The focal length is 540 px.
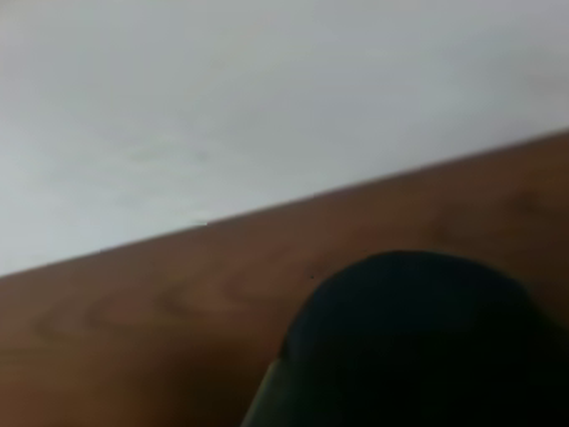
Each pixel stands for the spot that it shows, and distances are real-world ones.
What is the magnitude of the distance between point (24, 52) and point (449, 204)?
454mm

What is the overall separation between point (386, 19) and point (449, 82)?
3.87 inches

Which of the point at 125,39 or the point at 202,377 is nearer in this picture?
the point at 125,39

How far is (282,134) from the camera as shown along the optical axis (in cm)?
58.5

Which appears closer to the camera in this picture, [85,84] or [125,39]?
[125,39]

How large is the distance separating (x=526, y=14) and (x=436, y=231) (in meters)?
0.226

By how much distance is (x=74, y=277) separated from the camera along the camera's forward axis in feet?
2.536

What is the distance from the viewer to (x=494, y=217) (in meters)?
0.545

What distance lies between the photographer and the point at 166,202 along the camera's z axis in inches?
27.10

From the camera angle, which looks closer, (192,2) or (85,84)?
(192,2)

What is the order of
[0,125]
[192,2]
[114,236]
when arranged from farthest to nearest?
[114,236] > [0,125] > [192,2]

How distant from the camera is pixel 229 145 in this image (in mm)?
603

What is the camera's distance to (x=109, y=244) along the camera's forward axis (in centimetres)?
76.6

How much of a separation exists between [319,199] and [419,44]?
0.232 metres

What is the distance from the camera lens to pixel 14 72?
54.2 cm

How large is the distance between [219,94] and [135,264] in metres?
0.296

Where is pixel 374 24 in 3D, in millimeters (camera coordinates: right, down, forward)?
(81, -169, 476)

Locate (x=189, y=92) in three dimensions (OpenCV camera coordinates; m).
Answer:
(-0.095, -0.122, 0.549)

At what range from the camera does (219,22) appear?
485 mm

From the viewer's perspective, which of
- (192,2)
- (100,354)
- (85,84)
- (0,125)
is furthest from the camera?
(100,354)

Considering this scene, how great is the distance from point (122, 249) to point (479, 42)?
530 mm

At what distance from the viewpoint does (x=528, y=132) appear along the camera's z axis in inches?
22.38

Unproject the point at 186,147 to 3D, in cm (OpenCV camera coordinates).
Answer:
(-10.9, -7.4, 60.9)
